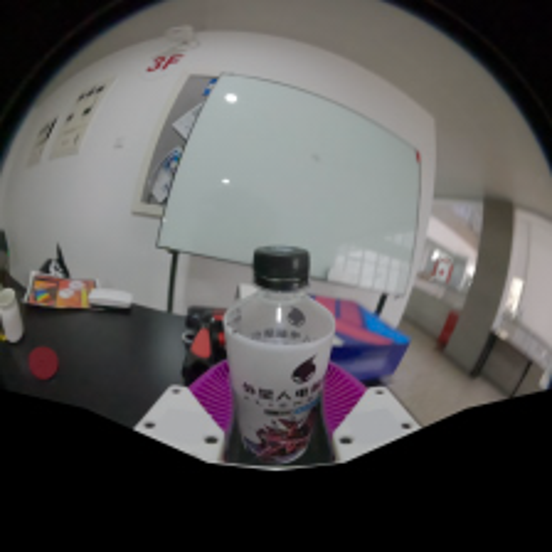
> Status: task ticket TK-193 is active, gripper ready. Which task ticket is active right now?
TK-193
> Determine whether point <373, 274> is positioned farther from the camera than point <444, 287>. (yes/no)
no
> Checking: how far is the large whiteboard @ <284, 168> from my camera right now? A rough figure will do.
roughly 0.80 metres
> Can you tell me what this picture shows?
A fisheye view of a drink bottle held in front of a gripper, with a dark table, a large whiteboard and an office-like room behind it.
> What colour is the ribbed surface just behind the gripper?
Purple
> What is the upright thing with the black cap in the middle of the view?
A drink bottle
